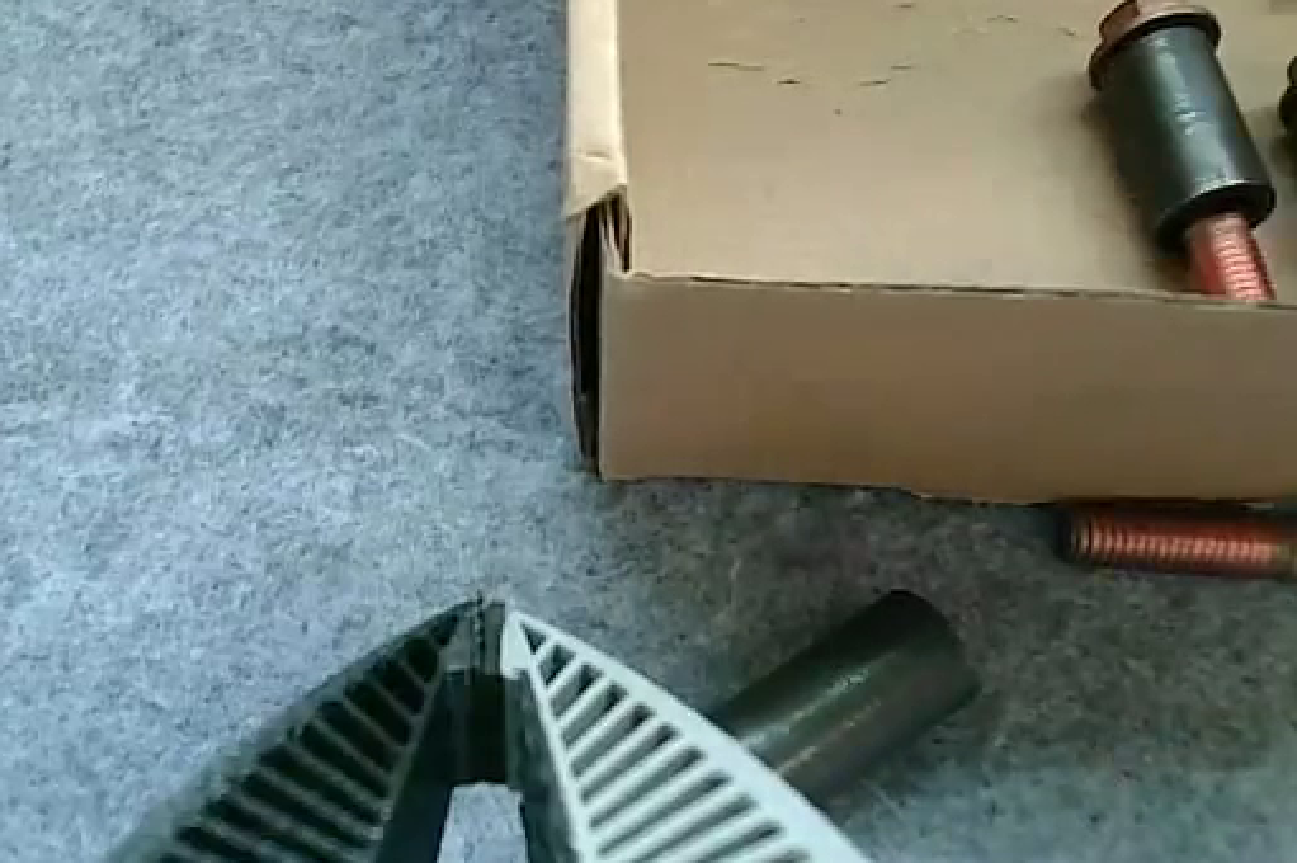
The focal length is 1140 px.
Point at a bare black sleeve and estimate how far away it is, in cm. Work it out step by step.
Pixel: (851, 694)
Endpoints: (813, 646), (886, 755)
Size in the image = √((886 − 813)² + (755 − 646)²) = 131 px
Real size ≈ 1.6 cm
Distance from the camera = focal length × real size ÷ size in the image = 1140 × 1.6 ÷ 131 = 13.9 cm
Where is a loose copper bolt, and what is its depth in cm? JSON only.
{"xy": [1194, 541], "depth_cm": 15.7}
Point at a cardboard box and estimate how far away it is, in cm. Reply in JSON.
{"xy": [876, 387], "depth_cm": 13.6}
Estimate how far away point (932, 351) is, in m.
0.13
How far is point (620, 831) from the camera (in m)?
0.09
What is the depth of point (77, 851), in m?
0.15
